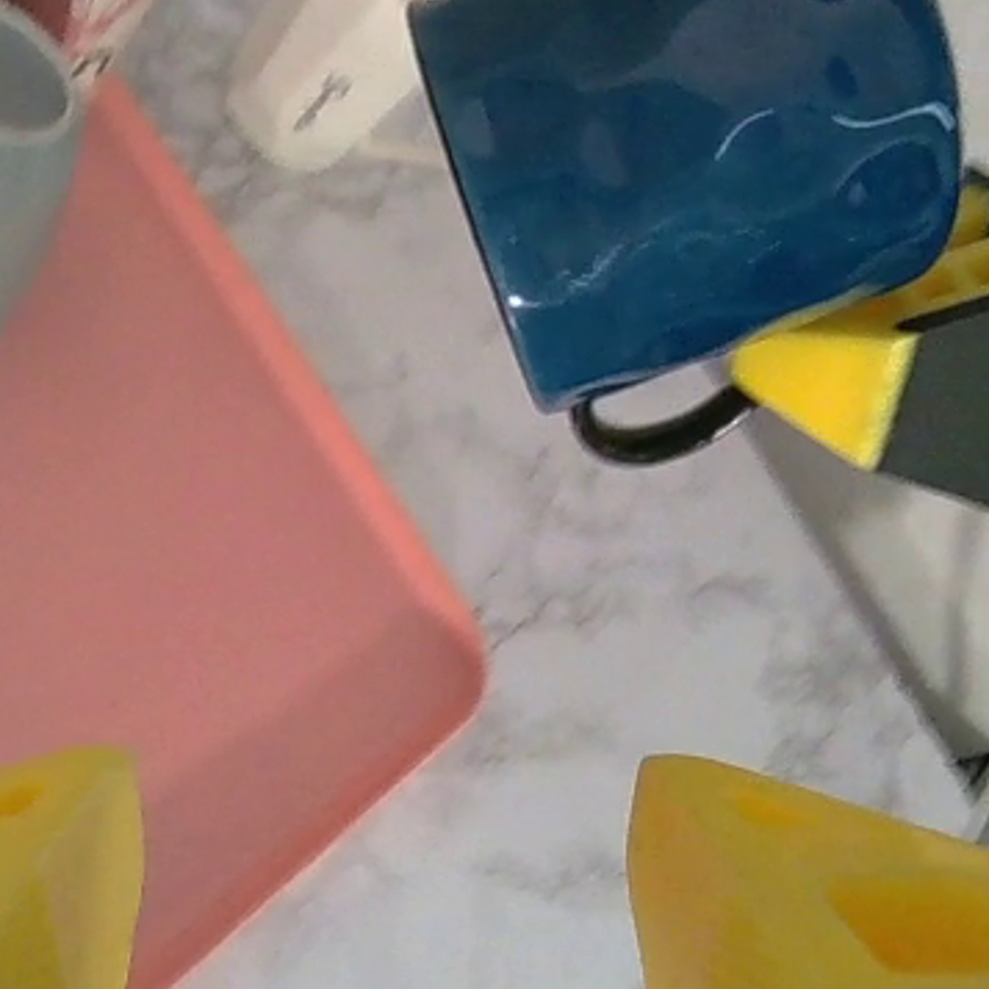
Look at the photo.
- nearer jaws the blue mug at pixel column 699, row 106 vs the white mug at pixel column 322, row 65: The blue mug.
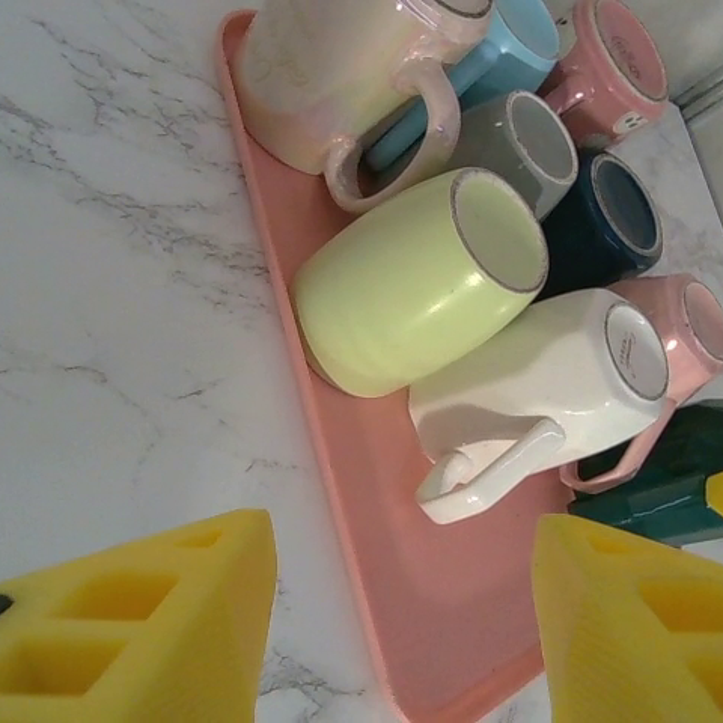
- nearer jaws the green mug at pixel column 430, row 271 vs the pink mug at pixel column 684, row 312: The green mug.
